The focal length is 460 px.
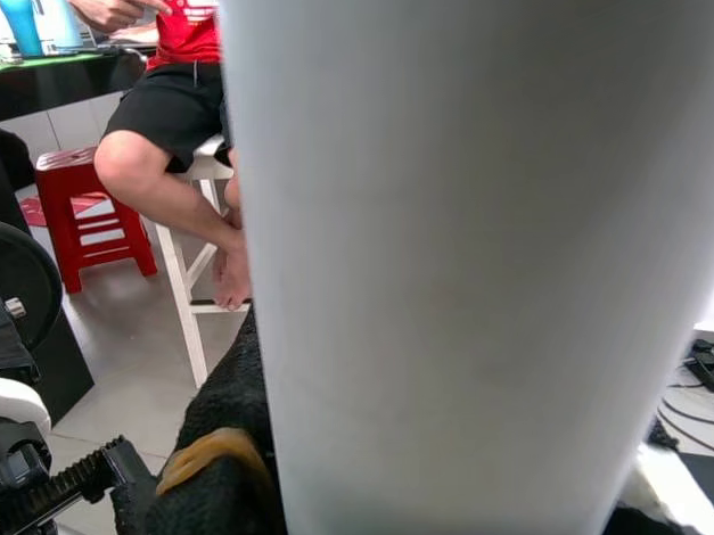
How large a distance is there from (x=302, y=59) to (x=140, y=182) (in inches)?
36.71

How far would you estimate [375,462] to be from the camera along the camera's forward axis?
61 millimetres

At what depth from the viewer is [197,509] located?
61mm

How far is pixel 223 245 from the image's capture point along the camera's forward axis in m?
0.95

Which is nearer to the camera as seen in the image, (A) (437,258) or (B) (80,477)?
(A) (437,258)

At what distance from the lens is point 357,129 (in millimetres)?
46

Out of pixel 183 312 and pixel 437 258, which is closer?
pixel 437 258

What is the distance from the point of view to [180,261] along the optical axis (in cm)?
98.1

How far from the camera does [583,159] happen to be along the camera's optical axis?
0.04m

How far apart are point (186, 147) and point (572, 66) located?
971 millimetres

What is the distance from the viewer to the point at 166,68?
92.8cm

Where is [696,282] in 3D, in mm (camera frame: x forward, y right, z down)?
(53, 39, 2)

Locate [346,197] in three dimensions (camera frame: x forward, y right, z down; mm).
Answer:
(49, -1, -7)

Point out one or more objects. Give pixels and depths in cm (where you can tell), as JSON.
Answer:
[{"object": "red stool", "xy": [90, 210]}, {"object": "leg", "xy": [448, 266], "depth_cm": 4.9}, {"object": "person", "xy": [163, 140], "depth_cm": 89.1}]

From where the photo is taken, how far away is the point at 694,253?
0.165 feet

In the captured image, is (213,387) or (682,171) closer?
(682,171)

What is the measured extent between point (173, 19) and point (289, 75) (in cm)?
105.7
